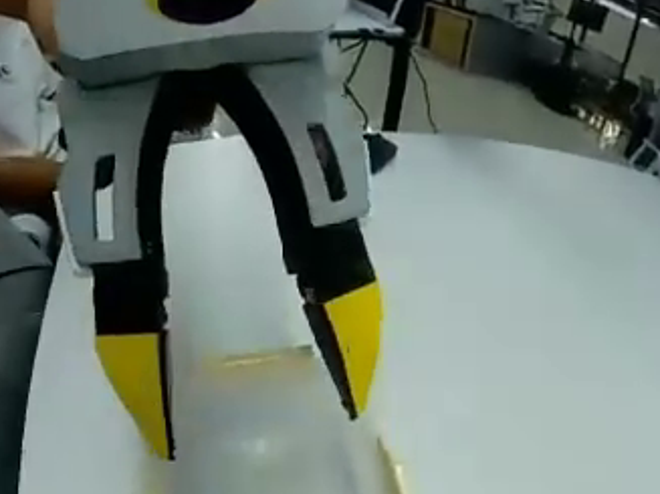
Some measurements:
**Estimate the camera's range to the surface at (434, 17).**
Approx. 415.1 cm

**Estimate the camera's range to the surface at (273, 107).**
Approx. 13.2 cm

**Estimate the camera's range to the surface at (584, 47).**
Approx. 377.5 cm

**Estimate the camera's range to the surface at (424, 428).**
Approx. 25.9 cm

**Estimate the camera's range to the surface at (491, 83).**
Approx. 402.1 cm

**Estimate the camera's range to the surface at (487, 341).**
Approx. 32.7 cm

